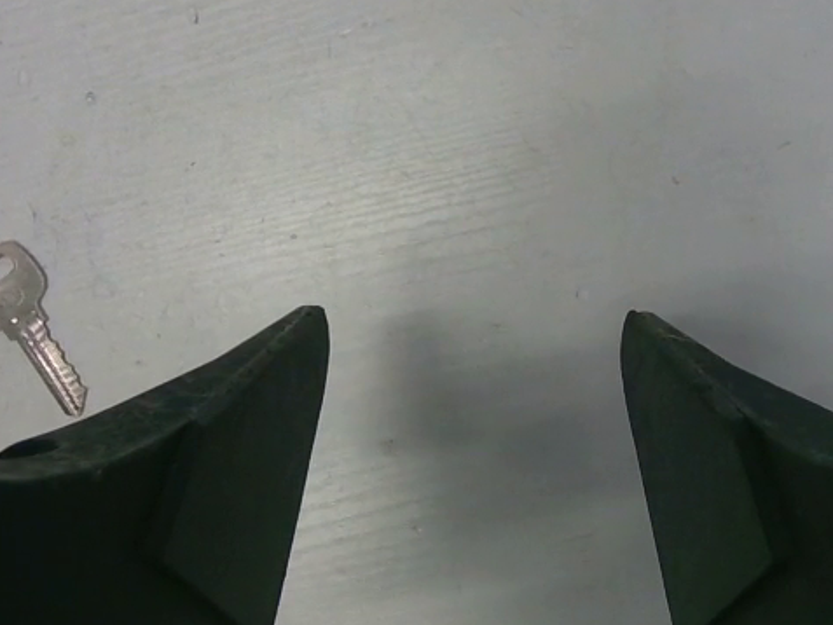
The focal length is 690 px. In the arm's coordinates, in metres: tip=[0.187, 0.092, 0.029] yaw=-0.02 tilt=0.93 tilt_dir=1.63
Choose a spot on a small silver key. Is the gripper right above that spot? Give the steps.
Small silver key: pixel (7, 308)
Spot straight below the gripper: (488, 318)
Gap right in the picture ≈ -0.137 m
Gap up in the picture ≈ 0.002 m
Picture right, in the arm's axes = (cos(yaw), sin(yaw)) = (cos(-0.02), sin(-0.02)) = (1.000, -0.020)
Picture up, in the arm's axes = (-sin(yaw), cos(yaw)) = (0.020, 1.000)
Move = gap right × picture right + gap up × picture up = -0.137 × (1.000, -0.020) + 0.002 × (0.020, 1.000) = (-0.137, 0.005) m
Goal = tip + move = (0.187, 0.092) + (-0.137, 0.005) = (0.050, 0.097) m
Length of the move = √((-0.137)² + 0.005²) = 0.137 m
Lined up (within 0.02 m)? 0.137 ≥ 0.02, so no
